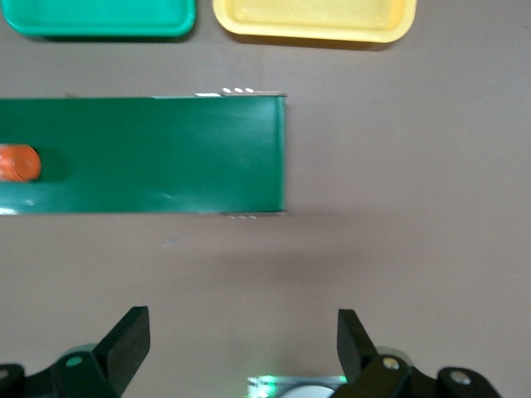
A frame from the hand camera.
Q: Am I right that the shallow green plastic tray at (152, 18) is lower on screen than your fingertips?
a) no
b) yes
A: a)
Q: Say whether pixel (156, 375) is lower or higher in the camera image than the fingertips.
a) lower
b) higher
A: a)
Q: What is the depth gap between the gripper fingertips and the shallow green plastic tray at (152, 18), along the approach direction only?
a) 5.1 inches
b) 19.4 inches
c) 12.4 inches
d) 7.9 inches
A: c)
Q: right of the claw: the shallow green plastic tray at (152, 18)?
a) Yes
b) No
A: b)
